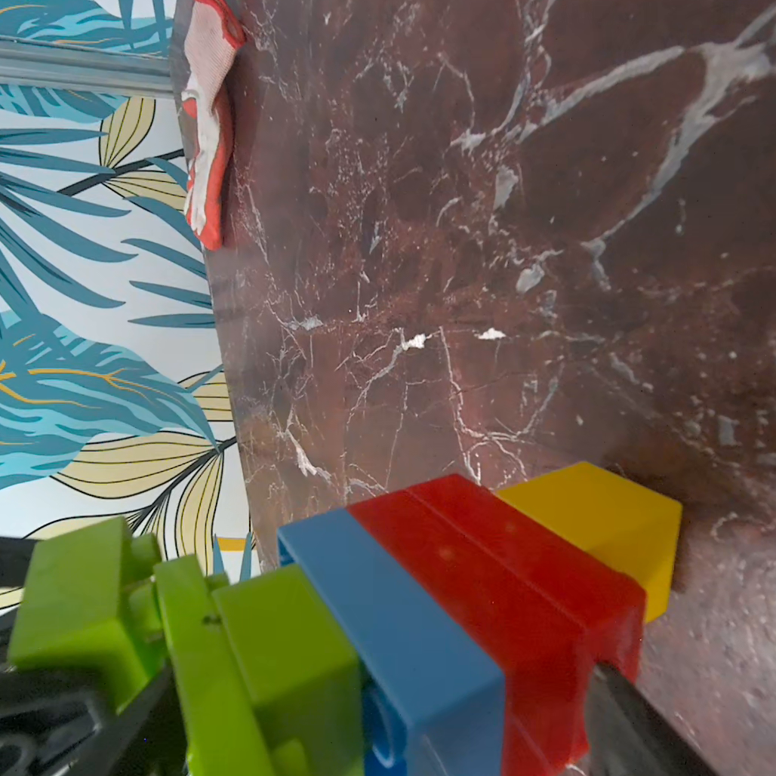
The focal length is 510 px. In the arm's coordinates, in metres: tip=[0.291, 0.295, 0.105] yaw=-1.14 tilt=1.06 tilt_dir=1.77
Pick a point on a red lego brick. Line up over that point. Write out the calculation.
Red lego brick: at (525, 633)
Going straight down, the gripper lands at: (624, 579)
Gap right in the image ~ 0.010 m (measured in the arm's xy plane; from this camera angle, the point appears left of the landing spot)
Gap up in the image ~ 0.011 m (measured in the arm's xy plane; from this camera angle, the point appears below the landing spot)
Image right, in the arm's axes = (cos(yaw), sin(yaw)) = (cos(-1.14), sin(-1.14)) = (0.418, -0.909)
Image up, in the arm's axes = (-sin(yaw), cos(yaw)) = (0.909, 0.418)
Move = gap right * image right + gap up * image up = 0.010 * (0.418, -0.909) + 0.011 * (0.909, 0.418) = (0.014, -0.004) m
Goal = tip + move = (0.291, 0.295) + (0.014, -0.004) = (0.305, 0.291) m
Length of the move = sqrt(0.014**2 + (-0.004)**2) = 0.015 m
Lined up already (within 0.02 m)? 0.015 < 0.02, so yes
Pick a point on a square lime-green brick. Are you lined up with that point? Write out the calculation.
Square lime-green brick: at (87, 620)
Going straight down, the gripper lands at: (624, 579)
Gap right in the image ~ -0.033 m
Gap up in the image ~ 0.010 m (measured in the arm's xy plane; from this camera angle, the point appears below the landing spot)
Image right, in the arm's axes = (cos(yaw), sin(yaw)) = (cos(-1.14), sin(-1.14)) = (0.418, -0.909)
Image up, in the arm's axes = (-sin(yaw), cos(yaw)) = (0.909, 0.418)
Move = gap right * image right + gap up * image up = -0.033 * (0.418, -0.909) + 0.010 * (0.909, 0.418) = (-0.005, 0.034) m
Goal = tip + move = (0.291, 0.295) + (-0.005, 0.034) = (0.286, 0.329) m
Length of the move = sqrt((-0.005)**2 + 0.034**2) = 0.034 m
Lined up (within 0.02 m)? 0.034 >= 0.02, so no
